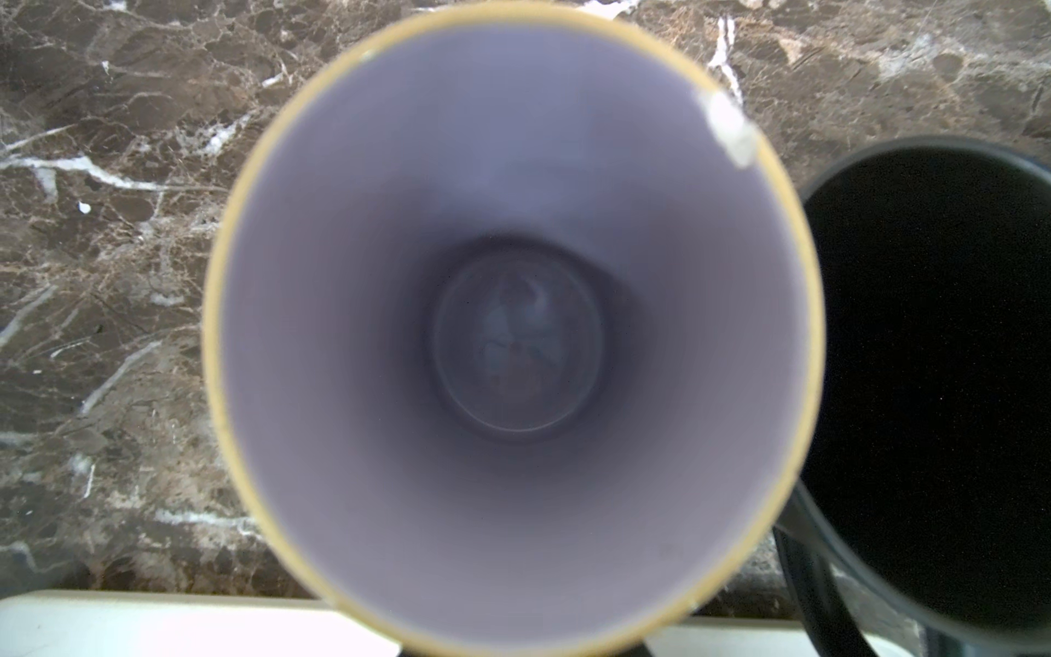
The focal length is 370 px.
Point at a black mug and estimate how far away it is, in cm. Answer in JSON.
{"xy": [921, 500], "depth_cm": 9.9}
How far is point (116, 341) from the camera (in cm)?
16.6
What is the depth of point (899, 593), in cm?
6.4
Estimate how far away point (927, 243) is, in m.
0.092
